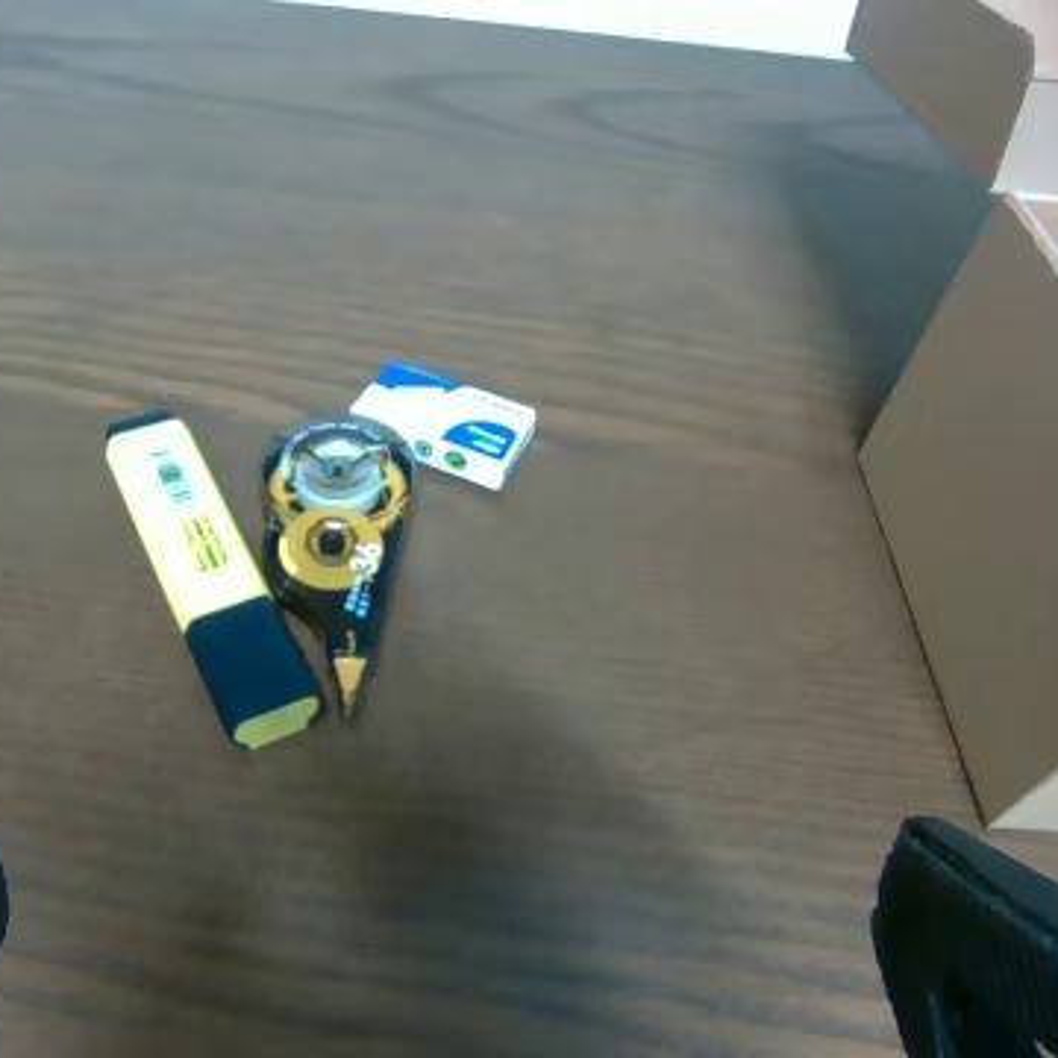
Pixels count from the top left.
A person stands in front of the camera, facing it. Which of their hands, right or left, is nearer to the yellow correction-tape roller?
Right.
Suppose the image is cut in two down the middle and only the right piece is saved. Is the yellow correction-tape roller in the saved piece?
No.
